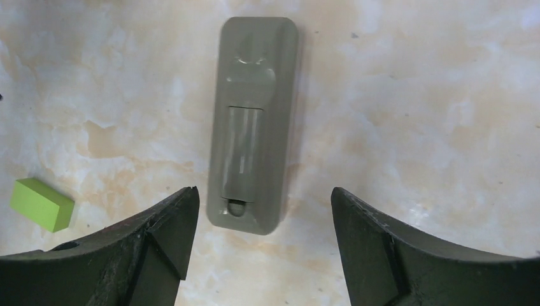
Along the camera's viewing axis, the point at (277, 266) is 0.188 meters out.
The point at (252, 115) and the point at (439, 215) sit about 0.126 meters from each other.
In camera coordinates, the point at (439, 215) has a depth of 0.161 meters.
